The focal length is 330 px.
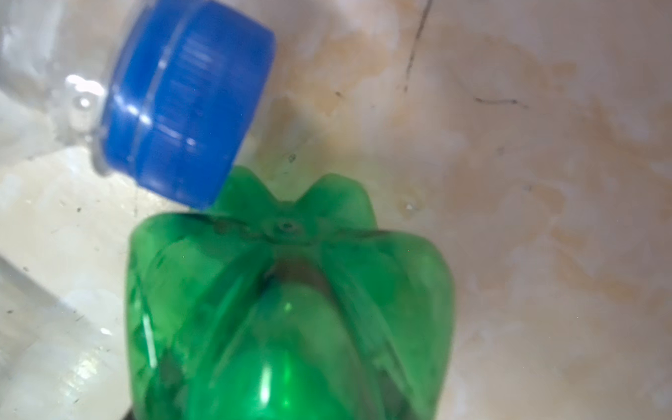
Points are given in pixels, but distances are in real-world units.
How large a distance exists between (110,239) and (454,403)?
13.9 cm

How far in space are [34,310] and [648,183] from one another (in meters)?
0.194

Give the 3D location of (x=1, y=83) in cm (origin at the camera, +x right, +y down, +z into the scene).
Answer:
(-8.2, -2.9, 6.5)

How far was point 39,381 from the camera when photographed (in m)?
0.103

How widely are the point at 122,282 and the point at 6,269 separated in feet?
0.111

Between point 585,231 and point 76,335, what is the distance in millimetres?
168

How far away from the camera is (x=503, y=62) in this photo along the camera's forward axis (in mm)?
96

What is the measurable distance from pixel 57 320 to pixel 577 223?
0.168 metres

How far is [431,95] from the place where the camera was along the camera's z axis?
0.312 feet

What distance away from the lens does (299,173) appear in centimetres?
9.5

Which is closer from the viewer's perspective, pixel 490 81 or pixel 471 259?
pixel 490 81

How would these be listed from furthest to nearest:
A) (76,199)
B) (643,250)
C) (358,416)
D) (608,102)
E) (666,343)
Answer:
(666,343) → (643,250) → (608,102) → (76,199) → (358,416)

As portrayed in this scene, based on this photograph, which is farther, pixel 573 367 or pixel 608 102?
pixel 573 367

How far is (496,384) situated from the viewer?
14.9cm

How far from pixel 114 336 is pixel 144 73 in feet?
0.319

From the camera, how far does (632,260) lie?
0.137 meters

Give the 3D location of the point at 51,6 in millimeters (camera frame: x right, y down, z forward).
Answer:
(-65, -44, 62)

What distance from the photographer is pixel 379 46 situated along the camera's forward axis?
0.283 ft

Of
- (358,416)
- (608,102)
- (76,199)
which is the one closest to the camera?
(358,416)

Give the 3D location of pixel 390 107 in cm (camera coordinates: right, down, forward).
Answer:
(1.4, -2.7, 9.4)

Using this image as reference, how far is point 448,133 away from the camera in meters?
0.101

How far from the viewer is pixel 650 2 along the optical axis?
99 millimetres

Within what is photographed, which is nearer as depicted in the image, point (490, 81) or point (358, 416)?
point (358, 416)
